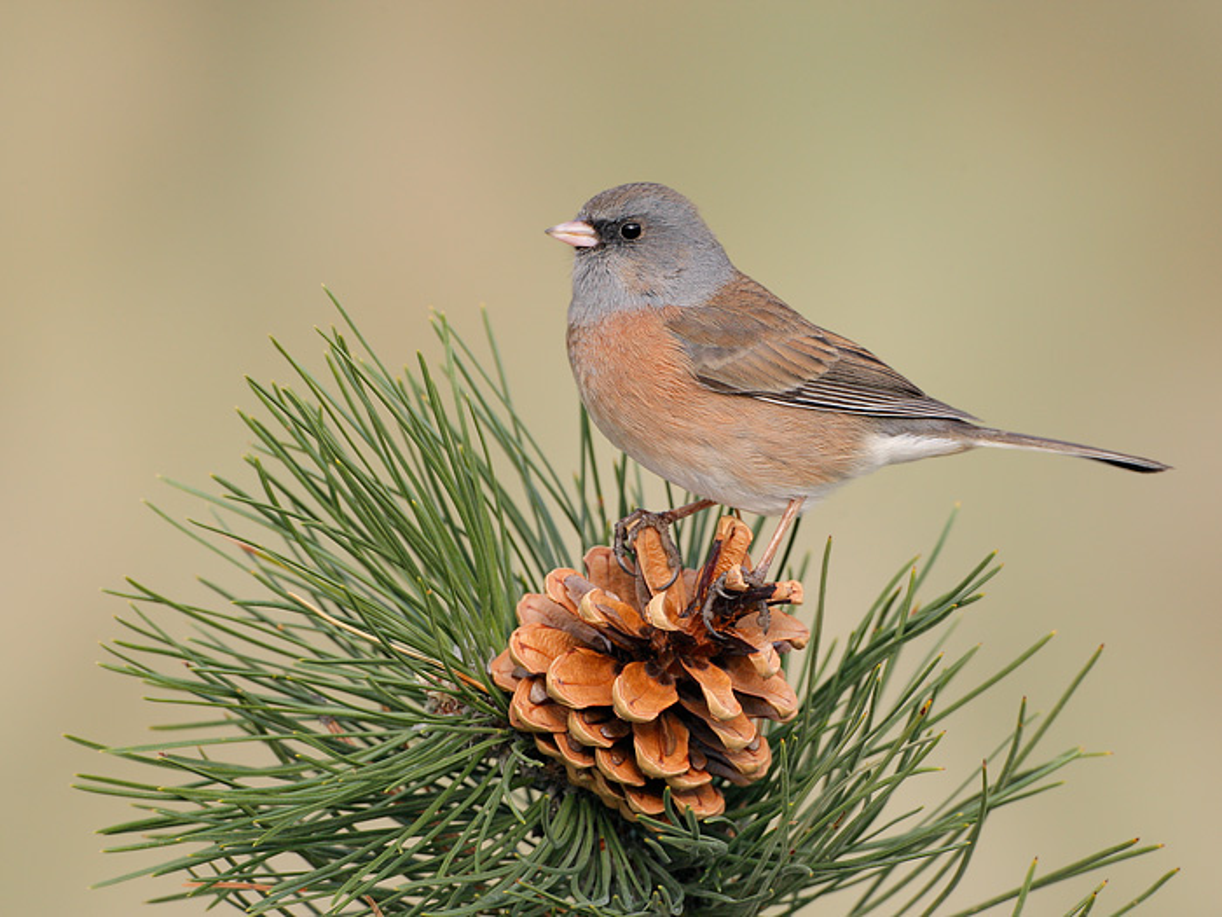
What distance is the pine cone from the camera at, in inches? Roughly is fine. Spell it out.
Fifteen inches.

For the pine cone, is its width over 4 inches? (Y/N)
N.

